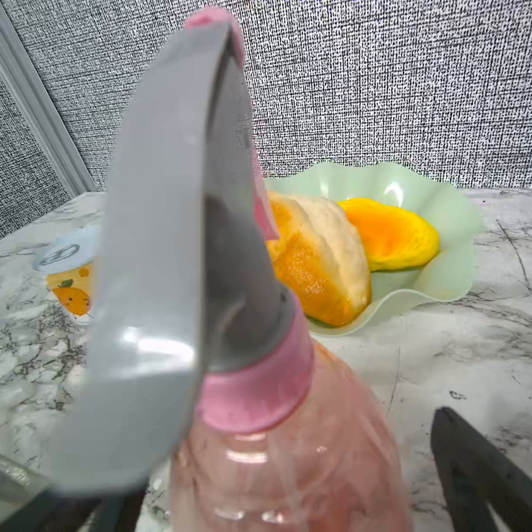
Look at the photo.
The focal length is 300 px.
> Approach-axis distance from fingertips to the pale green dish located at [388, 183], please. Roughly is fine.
Approx. 25 centimeters.
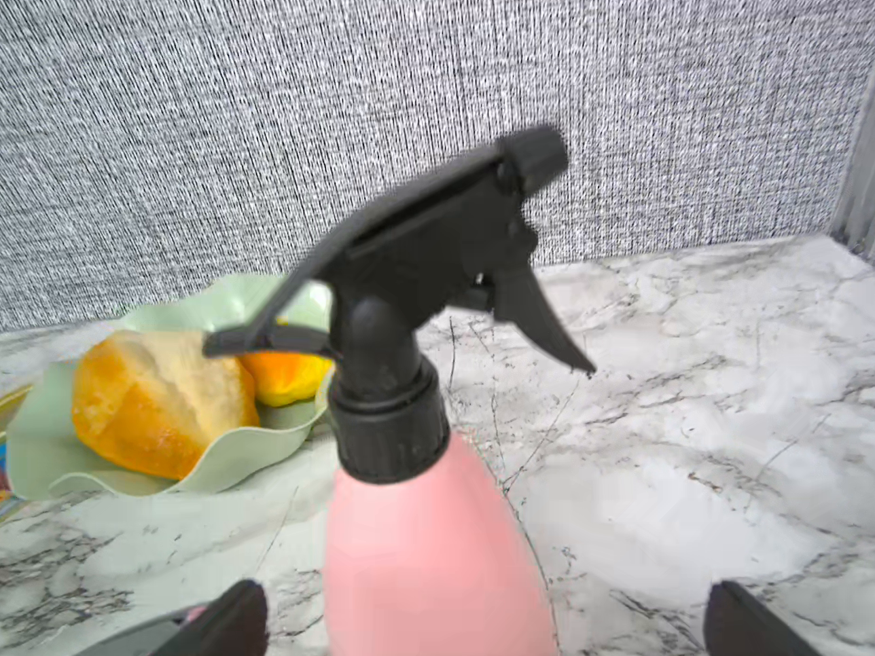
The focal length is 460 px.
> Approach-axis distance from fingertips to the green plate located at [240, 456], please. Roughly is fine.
Approx. 15 centimeters.
